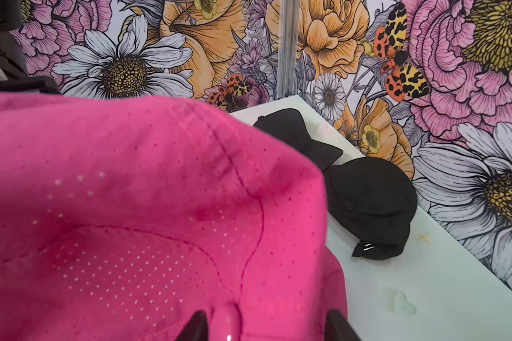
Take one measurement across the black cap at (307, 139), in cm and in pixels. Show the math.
Real size ≈ 17.1 cm
Endpoints: (269, 114), (337, 158)
Size in pixels = sqrt((337 - 269)^2 + (158 - 114)^2) = 81 px
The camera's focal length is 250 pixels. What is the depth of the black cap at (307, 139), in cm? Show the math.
Distance from the camera = focal length * real size / size in pixels = 250 * 17.1 / 81 = 52.8 cm
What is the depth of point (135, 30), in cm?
53.9
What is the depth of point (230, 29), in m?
0.623
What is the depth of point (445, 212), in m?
0.465
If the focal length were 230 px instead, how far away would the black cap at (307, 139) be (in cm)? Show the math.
Distance from the camera = focal length * real size / size in pixels = 230 * 17.1 / 81 = 48.6 cm
